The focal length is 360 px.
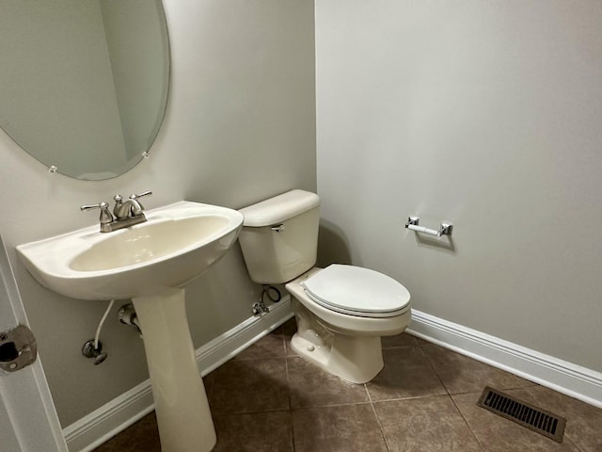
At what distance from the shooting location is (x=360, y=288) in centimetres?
149

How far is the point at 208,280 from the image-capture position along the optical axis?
157 cm

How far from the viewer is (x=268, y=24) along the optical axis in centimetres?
155

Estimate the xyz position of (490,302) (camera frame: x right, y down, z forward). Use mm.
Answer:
(825, 334, 1570)

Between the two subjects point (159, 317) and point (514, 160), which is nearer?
point (159, 317)

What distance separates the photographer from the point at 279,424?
1.38 metres

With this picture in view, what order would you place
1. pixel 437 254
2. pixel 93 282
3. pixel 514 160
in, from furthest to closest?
pixel 437 254 → pixel 514 160 → pixel 93 282

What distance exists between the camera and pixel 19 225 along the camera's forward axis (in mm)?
1018

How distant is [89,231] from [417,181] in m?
1.30

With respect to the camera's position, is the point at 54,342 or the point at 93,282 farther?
the point at 54,342

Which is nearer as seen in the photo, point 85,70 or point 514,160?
point 85,70

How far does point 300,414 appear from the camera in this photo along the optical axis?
1.41 metres

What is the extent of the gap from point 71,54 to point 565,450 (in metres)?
2.03

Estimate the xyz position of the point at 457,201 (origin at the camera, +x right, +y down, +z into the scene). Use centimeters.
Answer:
(67, -11, 154)

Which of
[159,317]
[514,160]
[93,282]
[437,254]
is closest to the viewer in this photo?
[93,282]

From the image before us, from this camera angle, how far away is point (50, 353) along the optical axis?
3.78ft

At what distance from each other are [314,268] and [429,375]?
0.70 meters

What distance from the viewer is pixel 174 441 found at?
1214 millimetres

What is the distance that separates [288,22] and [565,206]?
4.45 ft

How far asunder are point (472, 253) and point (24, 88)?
5.51 ft

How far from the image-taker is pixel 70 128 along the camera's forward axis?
3.59 ft

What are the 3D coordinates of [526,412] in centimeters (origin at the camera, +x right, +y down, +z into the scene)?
(86, 71, 137)

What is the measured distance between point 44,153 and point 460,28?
1477mm
